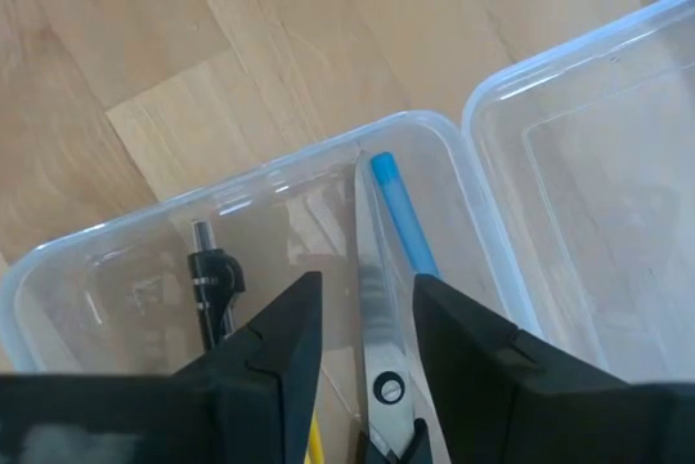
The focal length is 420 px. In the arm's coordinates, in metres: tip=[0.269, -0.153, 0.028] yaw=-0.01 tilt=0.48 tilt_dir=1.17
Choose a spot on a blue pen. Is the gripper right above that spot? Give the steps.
Blue pen: pixel (402, 219)
Going straight down, the gripper lands at: (339, 293)
Gap right in the image ≈ 0.022 m
Gap up in the image ≈ 0.026 m
Image right, in the arm's axes = (cos(yaw), sin(yaw)) = (cos(-0.01), sin(-0.01)) = (1.000, -0.010)
Image up, in the arm's axes = (-sin(yaw), cos(yaw)) = (0.010, 1.000)
Move = gap right × image right + gap up × image up = 0.022 × (1.000, -0.010) + 0.026 × (0.010, 1.000) = (0.022, 0.026) m
New position = tip + move = (0.269, -0.153) + (0.022, 0.026) = (0.291, -0.127) m
Distance to move = √(0.022² + 0.026²) = 0.034 m
Lined up (within 0.02 m)? 0.034 ≥ 0.02, so no
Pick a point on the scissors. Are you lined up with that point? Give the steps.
Scissors: pixel (381, 338)
Going straight down, the gripper lands at: (339, 293)
Gap right in the image ≈ 0.015 m
Gap up in the image ≈ -0.016 m
Image right, in the arm's axes = (cos(yaw), sin(yaw)) = (cos(-0.01), sin(-0.01)) = (1.000, -0.010)
Image up, in the arm's axes = (-sin(yaw), cos(yaw)) = (0.010, 1.000)
Move = gap right × image right + gap up × image up = 0.015 × (1.000, -0.010) + (-0.016) × (0.010, 1.000) = (0.015, -0.016) m
New position = tip + move = (0.269, -0.153) + (0.015, -0.016) = (0.284, -0.169) m
Distance to move = √(0.015² + (-0.016)²) = 0.022 m
Lined up (within 0.02 m)? 0.022 ≥ 0.02, so no
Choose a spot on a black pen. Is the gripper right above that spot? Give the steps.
Black pen: pixel (211, 282)
Going straight down, the gripper lands at: (339, 293)
Gap right in the image ≈ -0.043 m
Gap up in the image ≈ 0.005 m
Image right, in the arm's axes = (cos(yaw), sin(yaw)) = (cos(-0.01), sin(-0.01)) = (1.000, -0.010)
Image up, in the arm's axes = (-sin(yaw), cos(yaw)) = (0.010, 1.000)
Move = gap right × image right + gap up × image up = -0.043 × (1.000, -0.010) + 0.005 × (0.010, 1.000) = (-0.043, 0.005) m
New position = tip + move = (0.269, -0.153) + (-0.043, 0.005) = (0.226, -0.148) m
Distance to move = √((-0.043)² + 0.005²) = 0.043 m
Lined up (within 0.02 m)? 0.043 ≥ 0.02, so no
